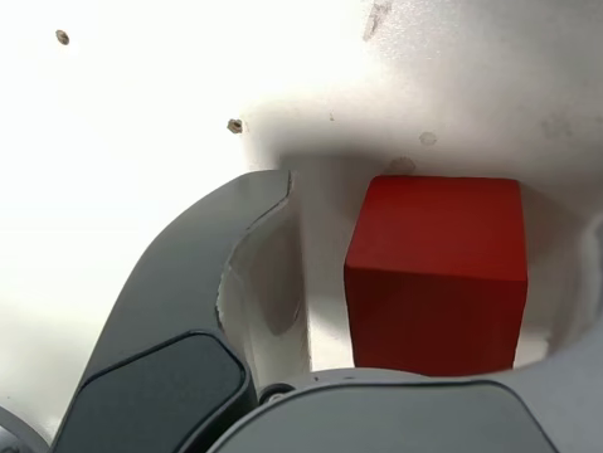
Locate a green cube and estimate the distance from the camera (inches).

I don't see a green cube.

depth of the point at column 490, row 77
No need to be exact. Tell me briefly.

Measured from the camera, the point at column 490, row 77 is 5 inches away.

